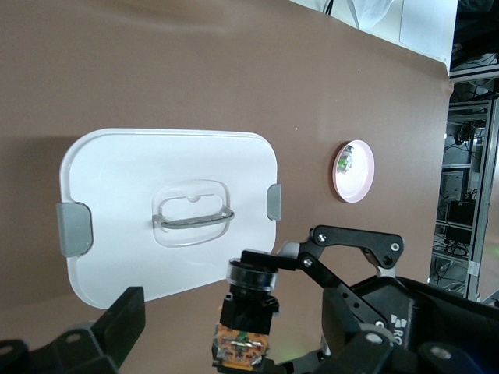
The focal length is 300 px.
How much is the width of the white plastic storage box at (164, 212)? 32.8 centimetres.
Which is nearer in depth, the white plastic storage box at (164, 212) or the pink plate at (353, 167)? The white plastic storage box.
